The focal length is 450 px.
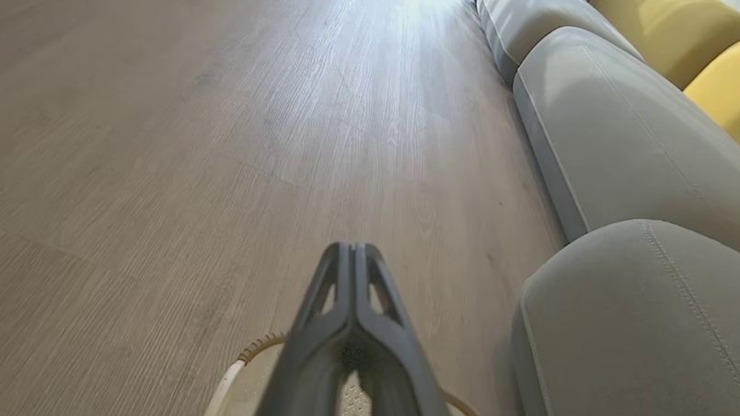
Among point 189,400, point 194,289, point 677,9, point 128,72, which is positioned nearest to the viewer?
point 189,400

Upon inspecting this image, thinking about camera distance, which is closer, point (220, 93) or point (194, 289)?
point (194, 289)

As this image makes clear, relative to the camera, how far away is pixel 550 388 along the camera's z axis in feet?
1.943

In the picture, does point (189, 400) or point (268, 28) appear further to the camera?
point (268, 28)

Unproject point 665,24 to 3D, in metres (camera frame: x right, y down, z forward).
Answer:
(1.269, -0.789, 1.915)

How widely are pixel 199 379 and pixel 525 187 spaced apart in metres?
1.018

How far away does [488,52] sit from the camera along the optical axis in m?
2.140

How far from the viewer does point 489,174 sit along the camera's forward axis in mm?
1236

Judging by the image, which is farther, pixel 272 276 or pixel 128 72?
pixel 128 72

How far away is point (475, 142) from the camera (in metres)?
1.348

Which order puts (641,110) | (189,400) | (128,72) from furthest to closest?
(641,110)
(128,72)
(189,400)

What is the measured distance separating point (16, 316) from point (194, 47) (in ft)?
2.410

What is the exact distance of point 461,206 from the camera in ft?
3.458

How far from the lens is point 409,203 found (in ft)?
3.184

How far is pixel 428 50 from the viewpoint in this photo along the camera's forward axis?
5.807 ft

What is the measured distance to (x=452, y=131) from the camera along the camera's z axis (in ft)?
4.342

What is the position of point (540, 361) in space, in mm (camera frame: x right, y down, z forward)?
(236, 213, 631)

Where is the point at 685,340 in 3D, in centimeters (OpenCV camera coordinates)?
(33.2, 14.0, 47.4)

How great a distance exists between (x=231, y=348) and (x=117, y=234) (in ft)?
0.738

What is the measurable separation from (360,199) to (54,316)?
54.1 centimetres

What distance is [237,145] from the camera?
855mm

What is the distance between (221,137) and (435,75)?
97.7 centimetres

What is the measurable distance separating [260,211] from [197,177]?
0.392ft
